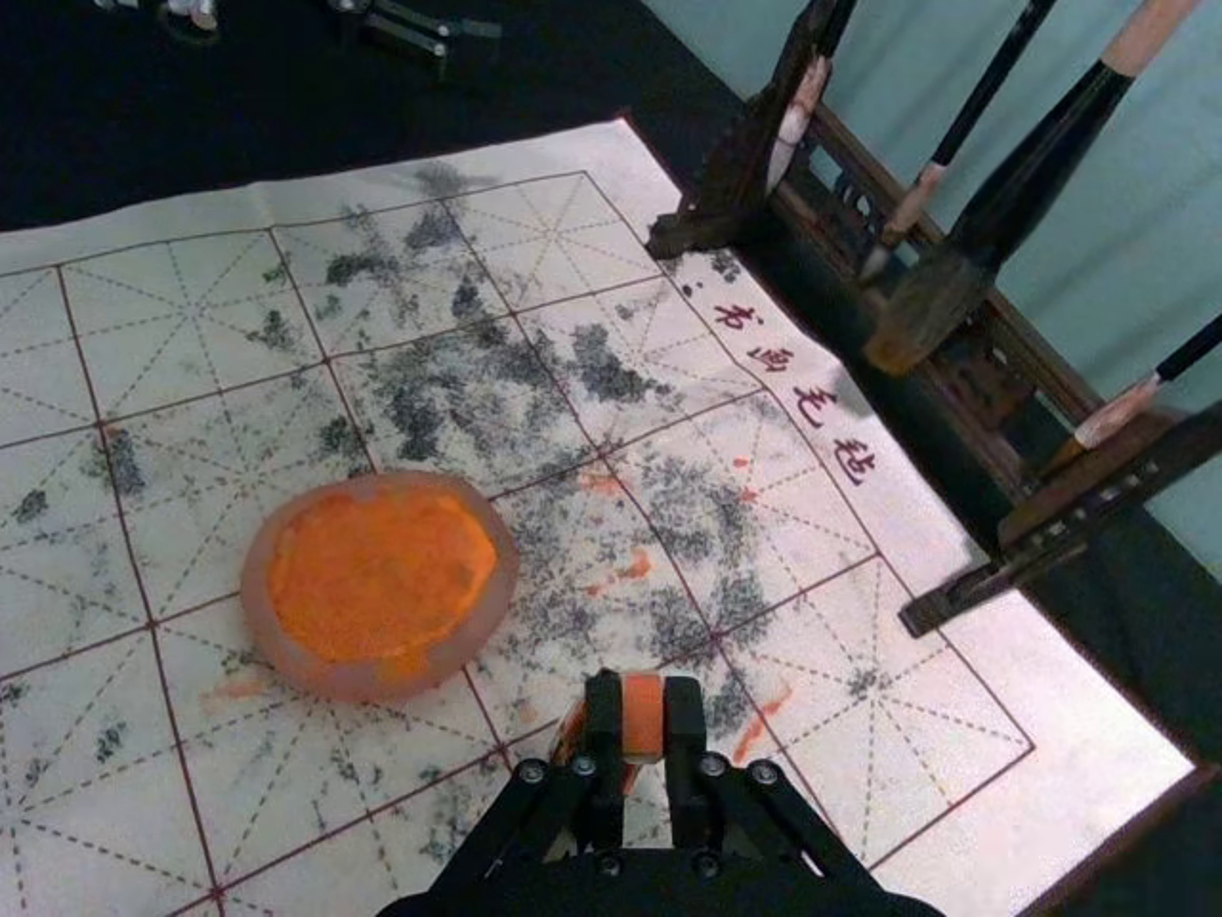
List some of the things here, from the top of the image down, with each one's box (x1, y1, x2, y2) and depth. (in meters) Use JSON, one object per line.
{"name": "calligraphy brush", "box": [865, 0, 1199, 374], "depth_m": 0.298}
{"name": "calligraphy brush", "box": [766, 0, 857, 193], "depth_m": 0.367}
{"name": "dark wooden brush rack", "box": [649, 90, 1222, 636], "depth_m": 0.379}
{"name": "white calligraphy mat", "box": [0, 122, 1191, 915], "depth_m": 0.356}
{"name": "calligraphy brush", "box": [1041, 313, 1222, 478], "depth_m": 0.259}
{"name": "orange paint dish", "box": [241, 472, 517, 701], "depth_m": 0.286}

